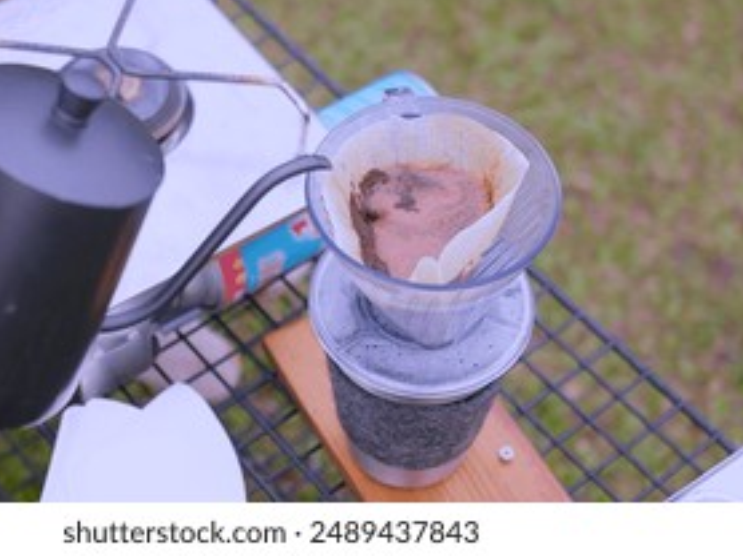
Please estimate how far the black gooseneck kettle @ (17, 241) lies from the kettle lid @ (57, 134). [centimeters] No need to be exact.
4 centimeters
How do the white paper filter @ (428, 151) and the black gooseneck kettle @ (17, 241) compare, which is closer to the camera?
the black gooseneck kettle
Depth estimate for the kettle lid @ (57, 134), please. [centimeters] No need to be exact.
70 centimeters
